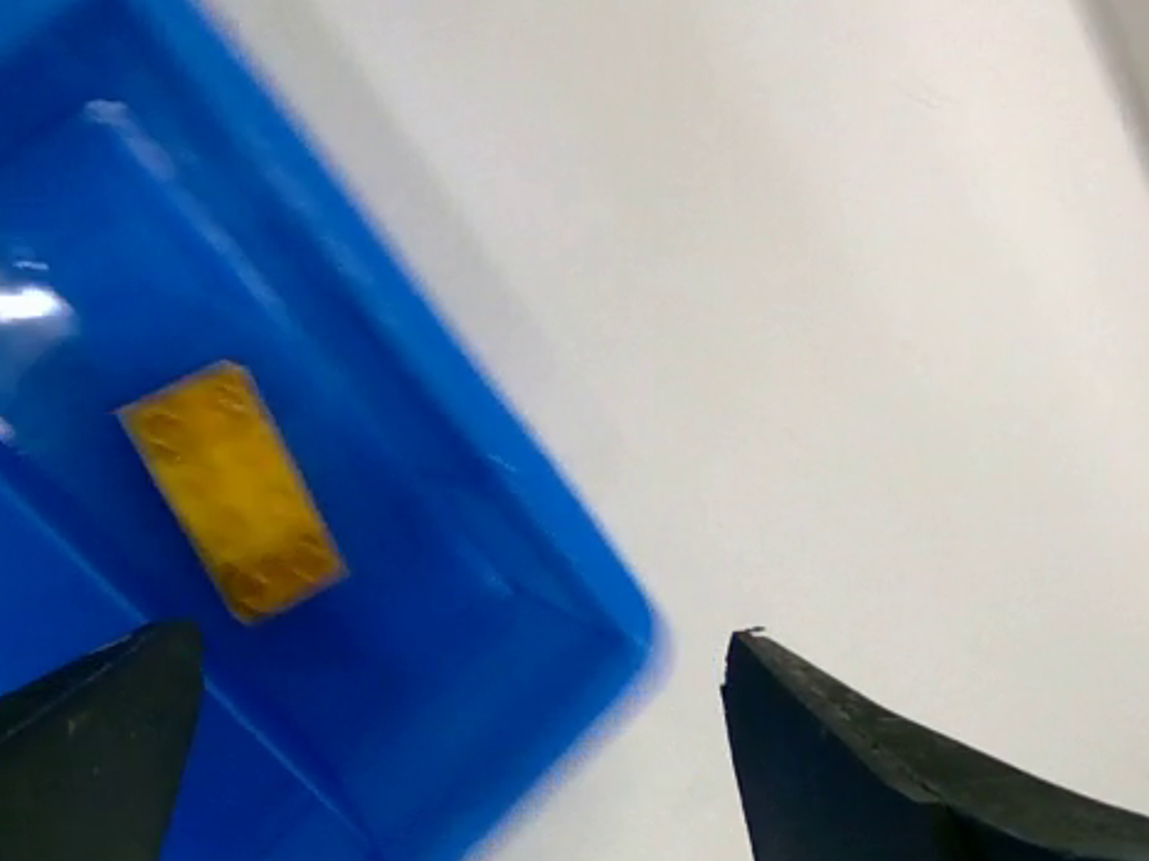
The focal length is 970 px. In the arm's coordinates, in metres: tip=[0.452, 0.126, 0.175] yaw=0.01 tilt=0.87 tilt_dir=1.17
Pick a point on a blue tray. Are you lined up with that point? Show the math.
Blue tray: pixel (60, 210)
Where the gripper would land if lowered straight down: (277, 556)
Offset right in the picture ≈ -0.051 m
Offset up in the picture ≈ 0.091 m
Picture right, in the arm's axes = (cos(yaw), sin(yaw)) = (cos(0.01), sin(0.01)) = (1.000, 0.010)
Picture up, in the arm's axes = (-sin(yaw), cos(yaw)) = (-0.010, 1.000)
Move = offset right · picture right + offset up · picture up = -0.051 · (1.000, 0.010) + 0.091 · (-0.010, 1.000) = (-0.052, 0.090) m
New position = tip + move = (0.452, 0.126) + (-0.052, 0.090) = (0.400, 0.216) m
Distance to move = √((-0.052)² + 0.090²) = 0.104 m
Lined up (within 0.02 m)? 0.104 ≥ 0.02, so no
